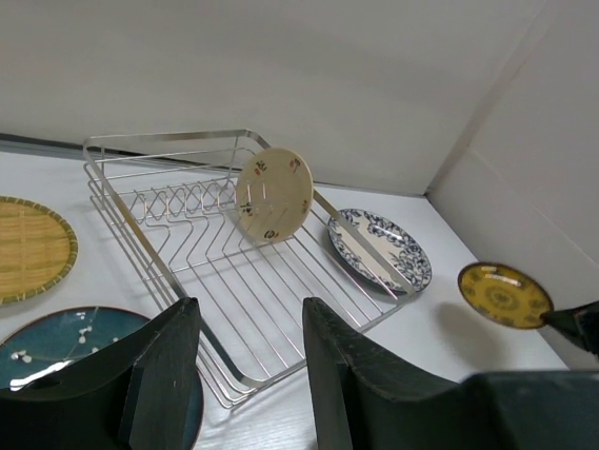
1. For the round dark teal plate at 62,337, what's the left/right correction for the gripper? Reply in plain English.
Lining my fingers up with the round dark teal plate takes a sideways move of 21.1 cm left.
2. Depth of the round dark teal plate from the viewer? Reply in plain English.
The distance between the lens and the round dark teal plate is 44.0 cm.
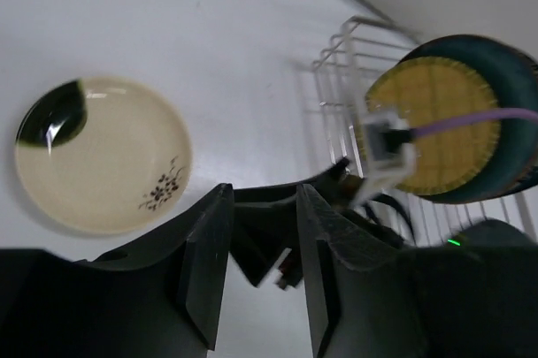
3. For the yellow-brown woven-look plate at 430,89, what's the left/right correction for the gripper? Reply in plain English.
Lining my fingers up with the yellow-brown woven-look plate at 430,89 takes a sideways move of 20.5 cm right.
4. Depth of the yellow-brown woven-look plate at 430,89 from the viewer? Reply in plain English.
The distance between the lens and the yellow-brown woven-look plate at 430,89 is 44.5 cm.
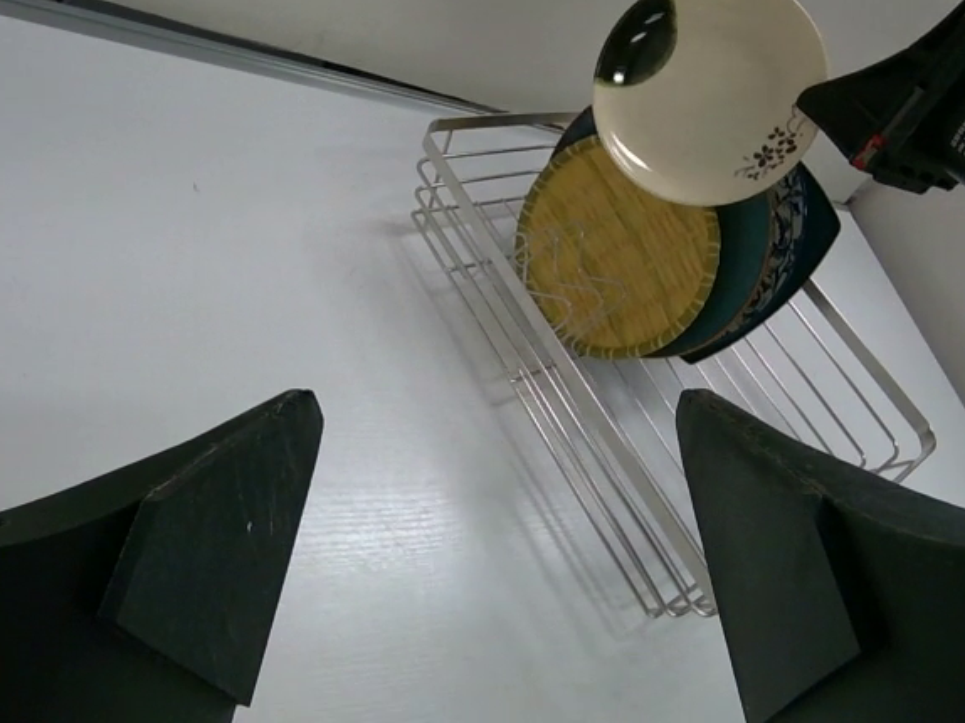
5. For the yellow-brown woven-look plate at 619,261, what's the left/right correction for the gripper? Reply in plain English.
Lining my fingers up with the yellow-brown woven-look plate takes a sideways move of 8.5 cm right.
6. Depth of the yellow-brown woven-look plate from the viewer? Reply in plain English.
The distance between the lens and the yellow-brown woven-look plate is 52.2 cm.
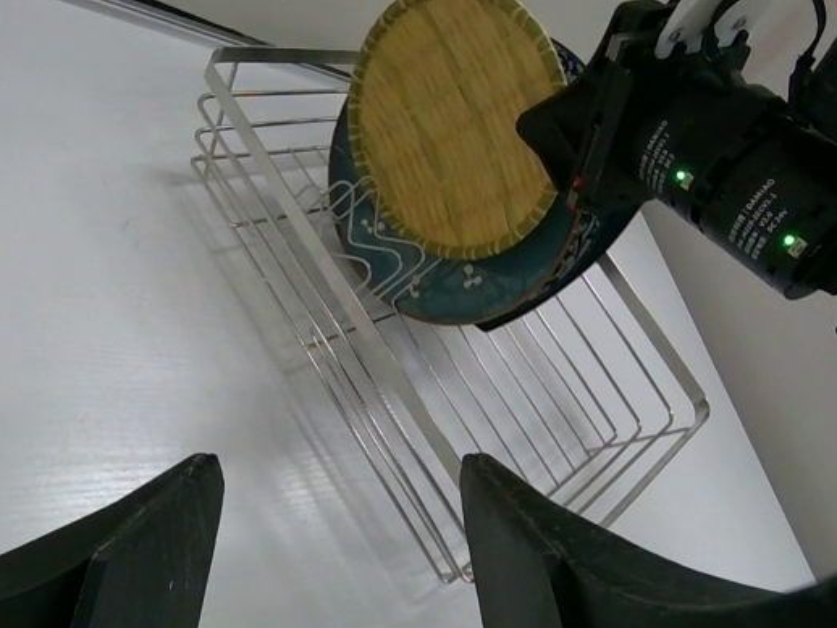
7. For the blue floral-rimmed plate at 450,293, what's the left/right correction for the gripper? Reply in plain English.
Lining my fingers up with the blue floral-rimmed plate at 450,293 takes a sideways move of 7.1 cm right.
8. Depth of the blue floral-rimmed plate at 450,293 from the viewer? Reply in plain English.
The distance between the lens and the blue floral-rimmed plate at 450,293 is 47.2 cm.
